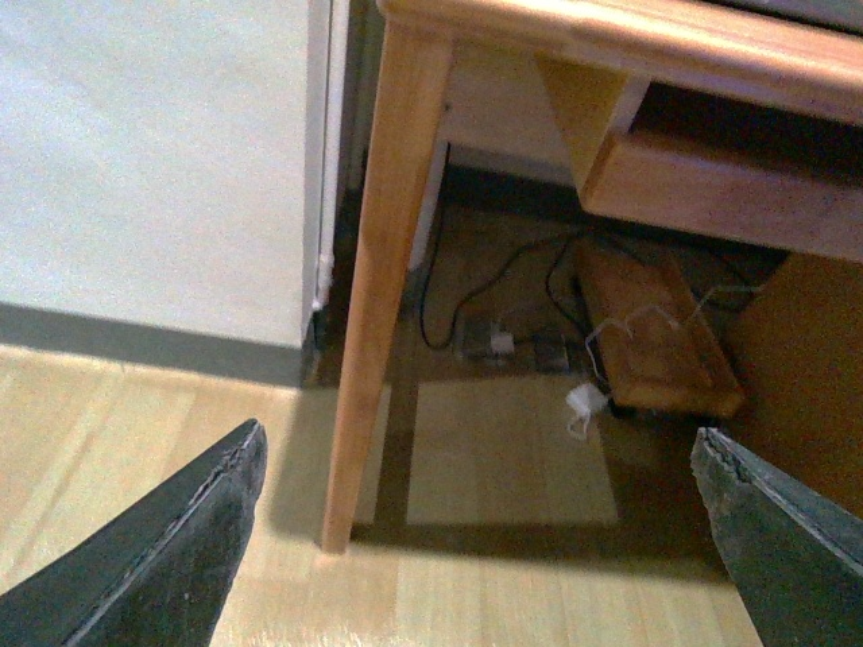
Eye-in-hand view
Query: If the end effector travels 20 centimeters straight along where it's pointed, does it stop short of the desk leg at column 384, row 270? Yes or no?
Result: yes
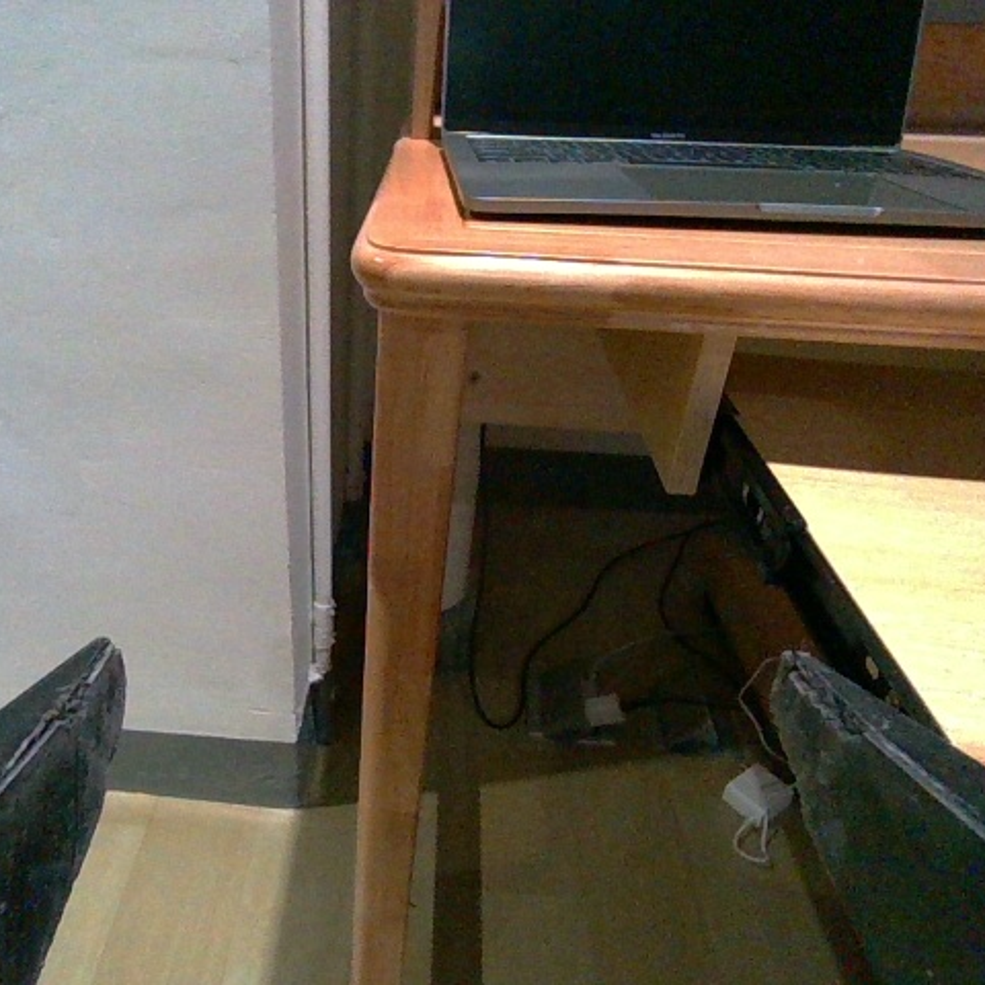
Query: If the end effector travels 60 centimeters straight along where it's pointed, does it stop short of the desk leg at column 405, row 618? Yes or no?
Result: no
